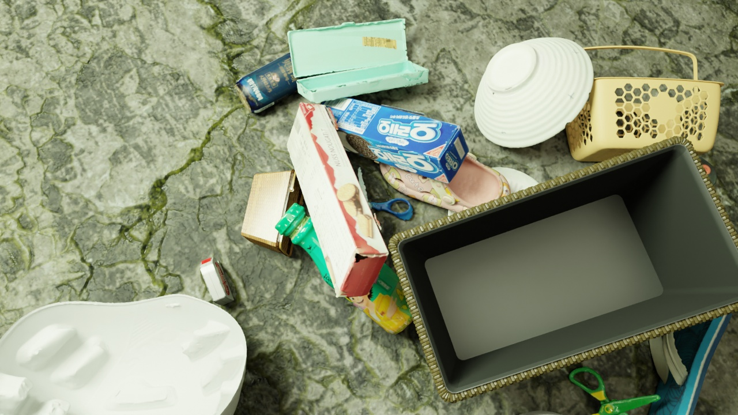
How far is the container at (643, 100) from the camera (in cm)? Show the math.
Opposite edges: (565, 126), (717, 126)
Physical span: about 21.9 cm
Apparent span = 717 - 565 = 152 px
Focal length: about 530 px
Depth = focal length * physical span / apparent span = 530 * 21.9 / 152 = 76.4 cm
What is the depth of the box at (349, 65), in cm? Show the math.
Opposite edges: (297, 91), (428, 69)
Physical span: about 19.1 cm
Apparent span = sqrt((428 - 297)^2 + (91 - 69)^2) = 133 px
Depth = focal length * physical span / apparent span = 530 * 19.1 / 133 = 76.1 cm
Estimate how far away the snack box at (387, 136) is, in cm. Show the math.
Opposite edges: (324, 105), (468, 149)
Physical span: about 20.3 cm
Apparent span = sqrt((468 - 324)^2 + (149 - 105)^2) = 151 px
Depth = focal length * physical span / apparent span = 530 * 20.3 / 151 = 71.3 cm
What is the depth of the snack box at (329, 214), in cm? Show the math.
Opposite edges: (302, 103), (367, 294)
Physical span: about 24.7 cm
Apparent span = sqrt((367 - 302)^2 + (294 - 103)^2) = 202 px
Depth = focal length * physical span / apparent span = 530 * 24.7 / 202 = 64.8 cm
